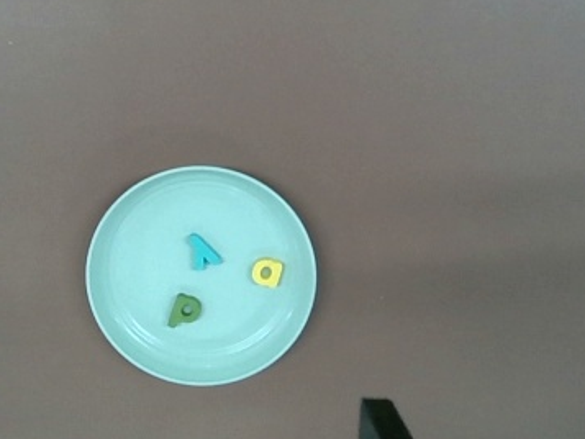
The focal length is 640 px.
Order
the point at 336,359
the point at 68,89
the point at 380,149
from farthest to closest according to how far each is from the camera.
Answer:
the point at 336,359
the point at 380,149
the point at 68,89

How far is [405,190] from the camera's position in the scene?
0.567 m

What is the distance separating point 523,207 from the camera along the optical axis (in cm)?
58.0

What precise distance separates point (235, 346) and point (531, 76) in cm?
34.8

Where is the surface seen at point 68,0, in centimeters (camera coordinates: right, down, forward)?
(-18.6, -18.2, 49.9)

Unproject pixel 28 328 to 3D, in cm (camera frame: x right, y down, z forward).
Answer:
(-24.4, 10.1, 56.8)

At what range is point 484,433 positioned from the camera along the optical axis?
24.93 inches

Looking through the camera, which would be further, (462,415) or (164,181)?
(462,415)

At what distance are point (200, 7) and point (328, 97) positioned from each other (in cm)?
13.1

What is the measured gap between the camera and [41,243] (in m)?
0.549

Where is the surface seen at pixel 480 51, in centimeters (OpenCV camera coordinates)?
(15.6, -14.1, 54.2)

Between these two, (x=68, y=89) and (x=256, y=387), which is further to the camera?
(x=256, y=387)

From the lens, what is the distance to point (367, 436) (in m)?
0.145

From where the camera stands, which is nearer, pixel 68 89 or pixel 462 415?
pixel 68 89

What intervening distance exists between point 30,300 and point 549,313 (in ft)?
1.551

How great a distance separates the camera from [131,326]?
566 millimetres

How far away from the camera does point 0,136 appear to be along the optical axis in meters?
0.522

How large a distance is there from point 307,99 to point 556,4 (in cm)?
21.9

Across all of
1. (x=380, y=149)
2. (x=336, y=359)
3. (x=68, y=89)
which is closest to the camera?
(x=68, y=89)

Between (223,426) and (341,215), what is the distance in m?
0.232

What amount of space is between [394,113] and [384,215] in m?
0.089

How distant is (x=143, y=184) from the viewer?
0.517 meters

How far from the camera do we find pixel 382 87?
542 millimetres
